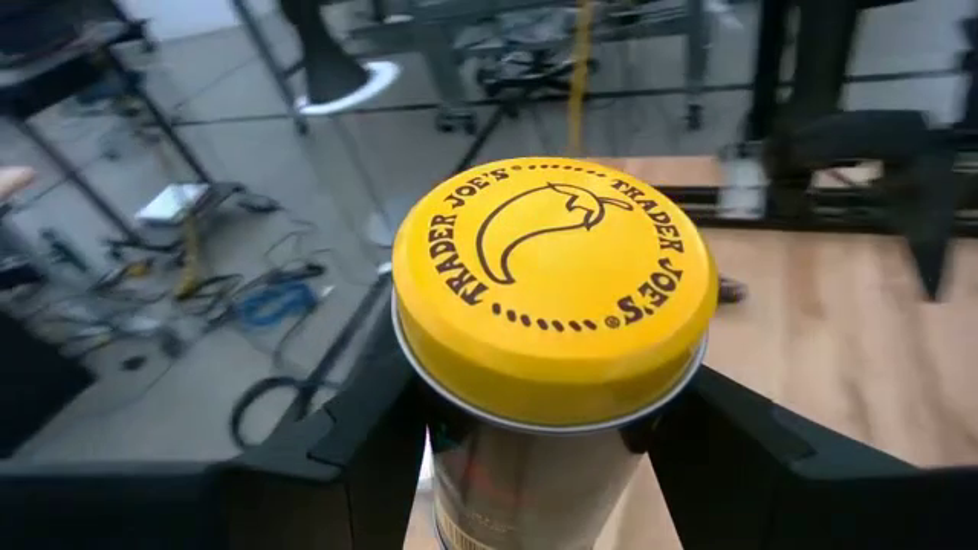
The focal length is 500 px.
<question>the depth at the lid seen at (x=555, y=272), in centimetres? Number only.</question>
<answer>6.8</answer>
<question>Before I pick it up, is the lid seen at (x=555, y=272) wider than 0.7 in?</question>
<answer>yes</answer>
